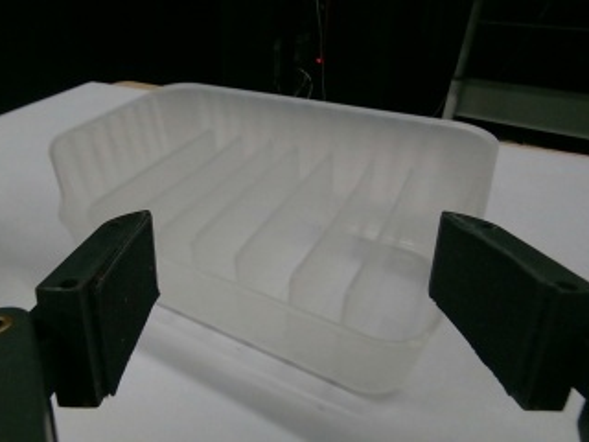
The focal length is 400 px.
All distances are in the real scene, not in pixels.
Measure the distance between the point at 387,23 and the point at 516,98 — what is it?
56.2 centimetres

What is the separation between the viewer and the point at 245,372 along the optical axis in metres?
0.208

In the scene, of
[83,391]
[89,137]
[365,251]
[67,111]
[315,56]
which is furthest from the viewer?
[315,56]

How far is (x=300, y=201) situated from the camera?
0.241 m

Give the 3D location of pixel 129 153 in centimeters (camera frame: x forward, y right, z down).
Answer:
(28.0, -11.9, -4.9)

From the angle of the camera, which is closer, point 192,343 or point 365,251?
point 192,343

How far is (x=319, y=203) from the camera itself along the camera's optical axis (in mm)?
271

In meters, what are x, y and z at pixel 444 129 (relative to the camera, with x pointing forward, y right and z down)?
(0.244, 0.088, -0.054)

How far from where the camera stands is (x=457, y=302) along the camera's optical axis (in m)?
0.095

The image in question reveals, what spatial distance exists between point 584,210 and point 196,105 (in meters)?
0.317

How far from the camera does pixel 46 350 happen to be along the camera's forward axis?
0.061 m

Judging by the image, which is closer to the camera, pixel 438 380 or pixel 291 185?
pixel 438 380

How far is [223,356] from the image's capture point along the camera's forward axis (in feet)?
0.706

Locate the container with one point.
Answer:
(284, 240)

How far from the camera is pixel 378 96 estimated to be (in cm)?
175.5

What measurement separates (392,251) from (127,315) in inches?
9.05

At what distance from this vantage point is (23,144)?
1.423ft

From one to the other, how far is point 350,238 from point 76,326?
0.744ft
